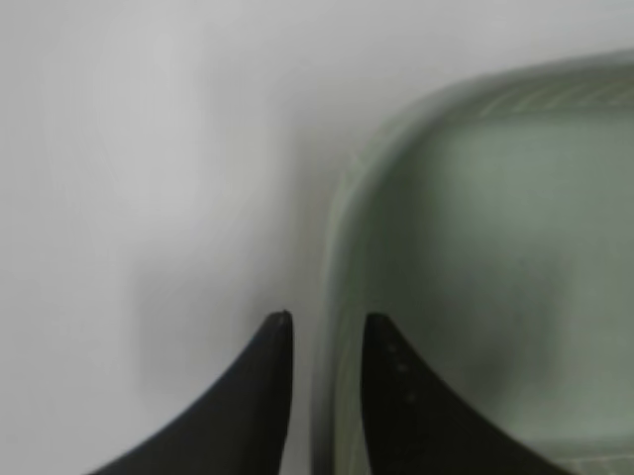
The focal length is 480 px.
### Depth of the spot at pixel column 62, row 204 from the viewer? Reply in plain English.
About 0.163m.

### distance from camera to the basket wall located at column 341, row 296? Reply in plain English.
The camera is 0.161m from the basket wall located at column 341, row 296.

### What's the distance between the basket wall located at column 341, row 296 and the spot at pixel column 62, row 204? Reply in plain English.
I'd say 0.097m.

### I'm trying to tell which is farther from the camera, the spot at pixel column 424, row 364 or the spot at pixel column 63, row 114. Reply in plain English.
The spot at pixel column 63, row 114 is deeper.

### Find the depth of the spot at pixel column 136, row 119. Reply in plain English.
Looks like 0.157m.

### Along the viewing direction, how far away is the spot at pixel column 129, row 166? Reply in plain English.
Its depth is about 0.160m.

